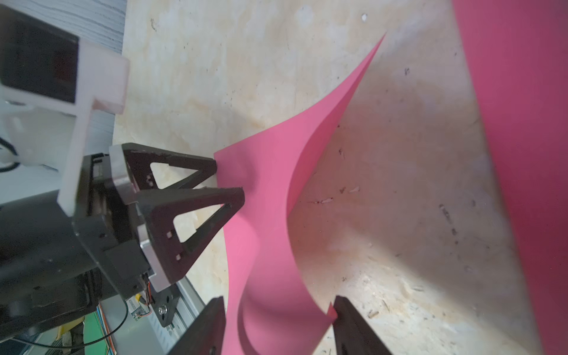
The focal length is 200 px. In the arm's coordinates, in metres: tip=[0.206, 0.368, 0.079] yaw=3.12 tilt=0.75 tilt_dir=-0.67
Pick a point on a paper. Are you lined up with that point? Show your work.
Paper: at (513, 32)
Going straight down, the gripper lands at: (333, 258)
Error right in the image ≈ 0.083 m
Error up in the image ≈ 0.117 m
Image right, in the arm's axes = (cos(yaw), sin(yaw)) = (cos(3.12), sin(3.12)) = (-1.000, 0.022)
Image up, in the arm's axes = (-sin(yaw), cos(yaw)) = (-0.022, -1.000)
Move = error right · image right + error up · image up = 0.083 · (-1.000, 0.022) + 0.117 · (-0.022, -1.000) = (-0.086, -0.115) m
New position = tip + move = (0.206, 0.368) + (-0.086, -0.115) = (0.120, 0.253) m
Distance to move = √((-0.086)² + (-0.115)²) = 0.144 m
Lined up (within 0.02 m)? 0.144 ≥ 0.02, so no
